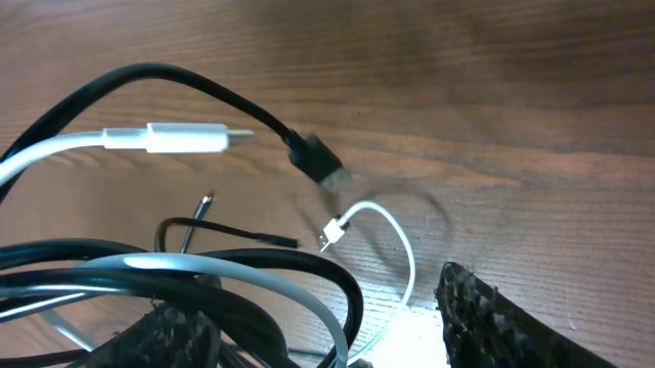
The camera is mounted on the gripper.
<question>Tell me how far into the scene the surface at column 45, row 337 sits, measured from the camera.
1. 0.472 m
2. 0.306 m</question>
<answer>1.</answer>
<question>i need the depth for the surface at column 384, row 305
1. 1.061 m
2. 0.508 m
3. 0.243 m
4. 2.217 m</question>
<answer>3.</answer>
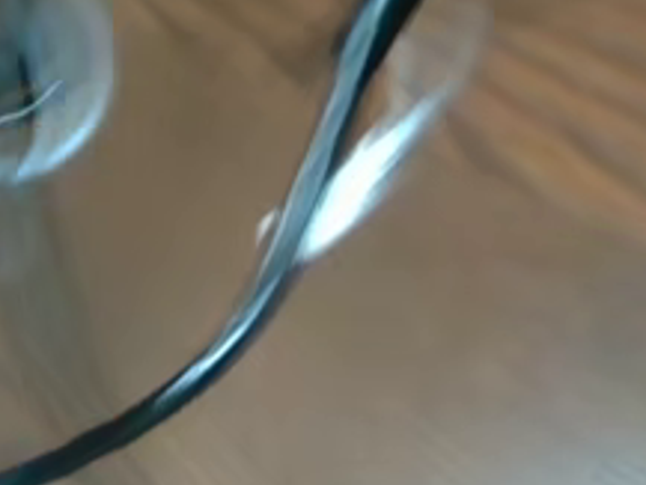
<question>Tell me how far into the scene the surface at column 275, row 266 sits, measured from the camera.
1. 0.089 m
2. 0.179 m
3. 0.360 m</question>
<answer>3.</answer>
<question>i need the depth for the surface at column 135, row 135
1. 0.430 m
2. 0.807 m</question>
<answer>1.</answer>
